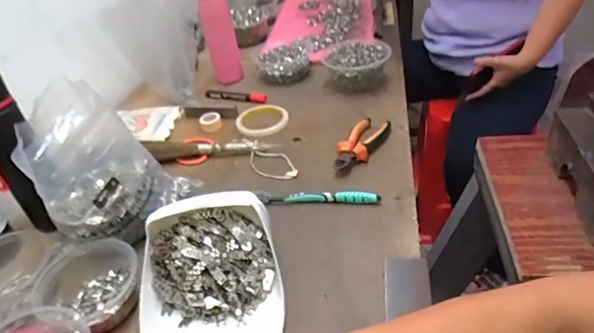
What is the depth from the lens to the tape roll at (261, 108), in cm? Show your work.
Opposite edges: (235, 125), (289, 115)
Physical size across the view: about 10.4 cm
Size in pixels = sqrt((289 - 235)^2 + (125 - 115)^2) = 55 px
Focal length: about 440 px
Depth = focal length * physical size / size in pixels = 440 * 10.4 / 55 = 83.2 cm
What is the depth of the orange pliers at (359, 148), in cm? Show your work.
Opposite edges: (387, 120), (338, 171)
Physical size across the view: about 11.3 cm
Size in pixels = sqrt((387 - 338)^2 + (171 - 120)^2) = 71 px
Depth = focal length * physical size / size in pixels = 440 * 11.3 / 71 = 70.0 cm
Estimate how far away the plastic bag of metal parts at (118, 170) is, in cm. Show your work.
Opposite edges: (14, 124), (143, 236)
Physical size across the view: about 22.7 cm
Size in pixels = sqrt((143 - 14)^2 + (236 - 124)^2) = 171 px
Depth = focal length * physical size / size in pixels = 440 * 22.7 / 171 = 58.4 cm
